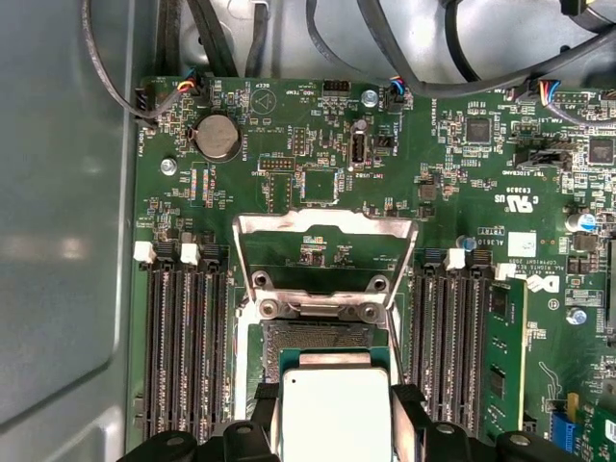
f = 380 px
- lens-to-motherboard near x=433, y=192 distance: 177 millimetres
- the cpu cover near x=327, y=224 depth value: 180 millimetres
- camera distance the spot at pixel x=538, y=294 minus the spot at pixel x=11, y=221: 66 millimetres
